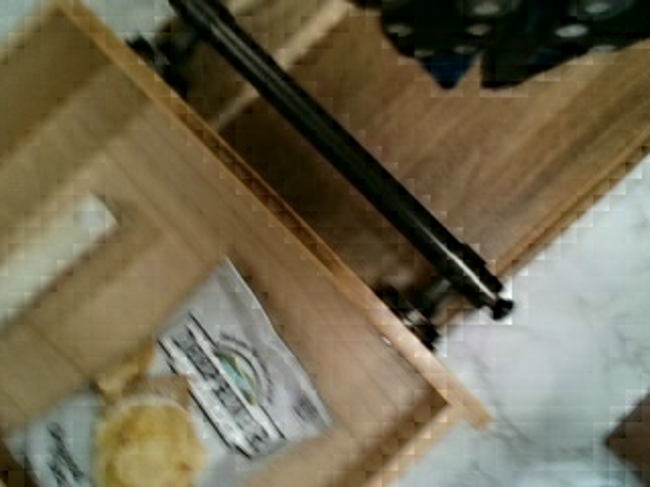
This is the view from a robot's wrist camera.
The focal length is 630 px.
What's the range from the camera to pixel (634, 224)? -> 434 mm
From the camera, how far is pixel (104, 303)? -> 442 mm
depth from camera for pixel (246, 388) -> 398 mm
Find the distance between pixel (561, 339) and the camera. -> 435 mm
